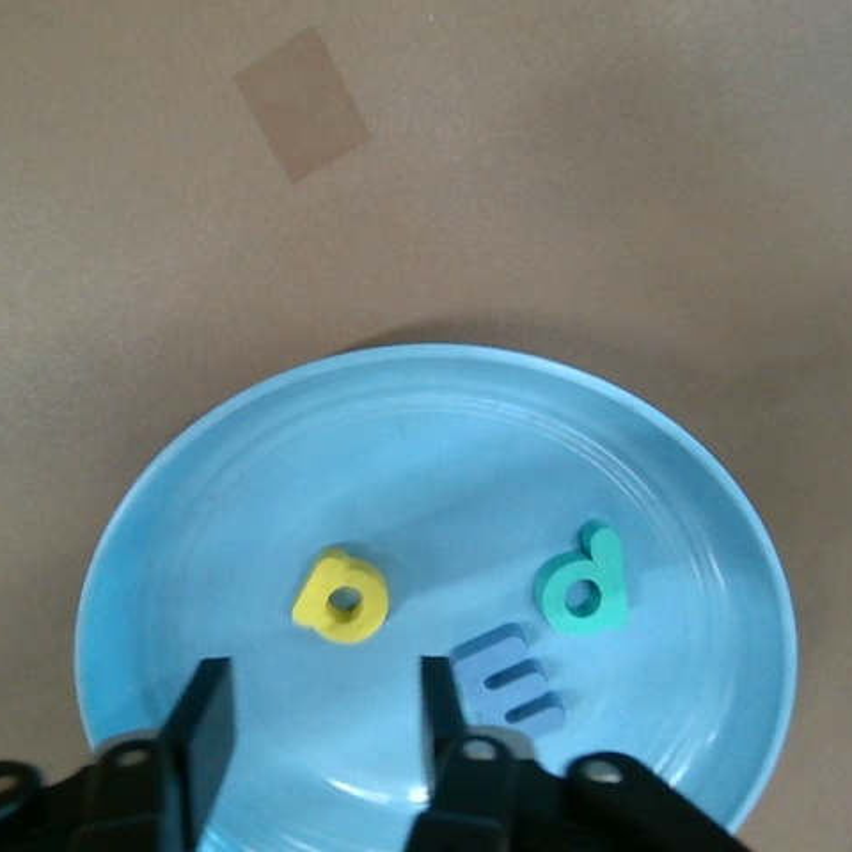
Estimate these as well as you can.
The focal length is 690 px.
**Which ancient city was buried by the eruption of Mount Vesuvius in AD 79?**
Pompeii

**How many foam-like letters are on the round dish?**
There are three letters on the dish.

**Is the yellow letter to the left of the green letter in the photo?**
Yes, it is.

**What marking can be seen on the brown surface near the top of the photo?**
There is a darker brown, four-sided patch on it.

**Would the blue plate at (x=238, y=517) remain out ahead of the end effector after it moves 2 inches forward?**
No

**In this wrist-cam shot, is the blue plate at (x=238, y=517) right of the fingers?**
No

